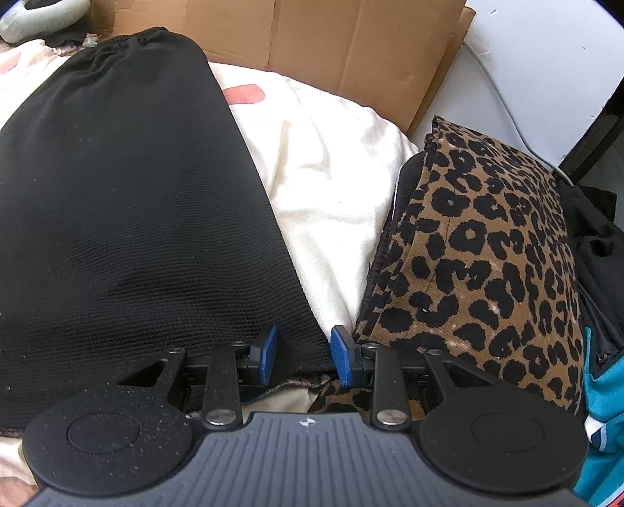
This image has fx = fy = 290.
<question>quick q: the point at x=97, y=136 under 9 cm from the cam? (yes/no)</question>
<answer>No</answer>
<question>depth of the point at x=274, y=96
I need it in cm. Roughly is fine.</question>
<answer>Its depth is about 30 cm.</answer>
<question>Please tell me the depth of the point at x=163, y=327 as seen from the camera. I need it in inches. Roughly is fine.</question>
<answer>It's roughly 5 in from the lens.</answer>
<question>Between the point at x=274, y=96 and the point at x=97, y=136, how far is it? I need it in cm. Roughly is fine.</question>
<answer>Straight line: 20 cm.</answer>
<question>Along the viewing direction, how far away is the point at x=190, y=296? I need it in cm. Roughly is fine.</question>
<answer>14 cm.</answer>
